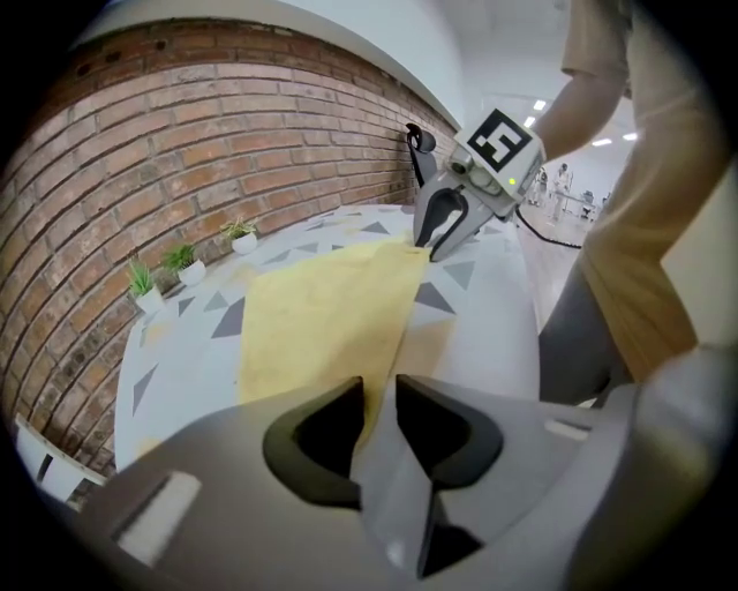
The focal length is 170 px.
Camera-to-spot at pixel (x=415, y=299) range?
=> around 0.179 m
Between the spot at pixel (x=382, y=420) and the spot at pixel (x=499, y=197), which is at greater depth?
=> the spot at pixel (x=499, y=197)
For the spot at pixel (x=444, y=335) and the spot at pixel (x=411, y=152), which is farther from the camera?
=> the spot at pixel (x=411, y=152)
checking depth order, the spot at pixel (x=290, y=372) or the spot at pixel (x=362, y=272) nearer the camera?
=> the spot at pixel (x=290, y=372)
